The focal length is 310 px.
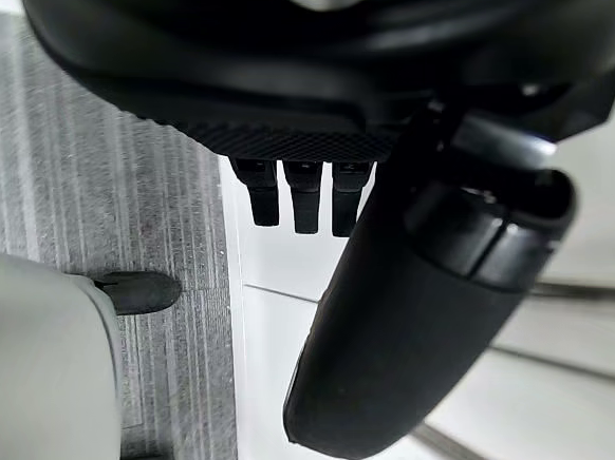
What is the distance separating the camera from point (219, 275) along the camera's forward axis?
1.912ft

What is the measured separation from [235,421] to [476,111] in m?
0.667

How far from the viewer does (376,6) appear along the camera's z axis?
1.56 inches

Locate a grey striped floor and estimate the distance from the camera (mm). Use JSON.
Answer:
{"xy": [135, 216], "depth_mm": 540}

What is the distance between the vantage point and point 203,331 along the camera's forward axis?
56.5 cm

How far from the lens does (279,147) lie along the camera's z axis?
0.256 ft

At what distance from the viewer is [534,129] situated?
45 mm

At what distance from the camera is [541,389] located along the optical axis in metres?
0.107

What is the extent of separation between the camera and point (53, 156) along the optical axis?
0.507m

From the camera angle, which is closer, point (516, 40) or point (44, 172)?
point (516, 40)

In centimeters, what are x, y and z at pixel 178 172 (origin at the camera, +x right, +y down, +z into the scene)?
(-22.0, -9.8, 57.0)

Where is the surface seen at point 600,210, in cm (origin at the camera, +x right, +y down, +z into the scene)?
(9.4, -0.6, 9.5)

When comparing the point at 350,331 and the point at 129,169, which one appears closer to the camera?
the point at 350,331

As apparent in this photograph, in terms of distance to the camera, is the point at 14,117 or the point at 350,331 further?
the point at 14,117

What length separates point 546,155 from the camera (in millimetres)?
45

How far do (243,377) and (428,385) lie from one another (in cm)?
53.5

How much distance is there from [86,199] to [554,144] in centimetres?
60.4
